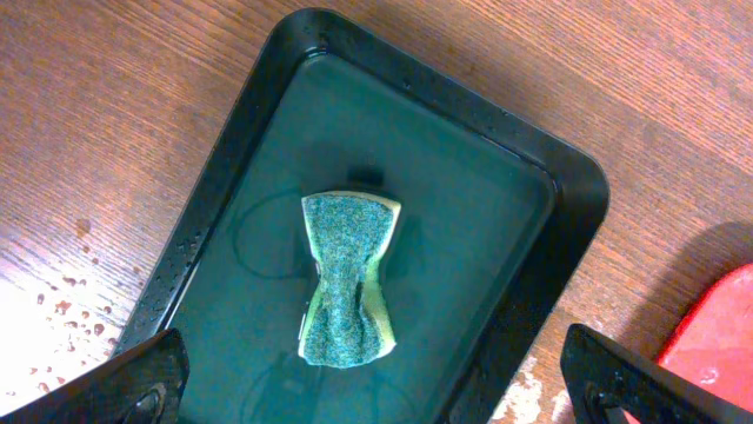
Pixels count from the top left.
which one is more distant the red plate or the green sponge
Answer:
Farther: the red plate
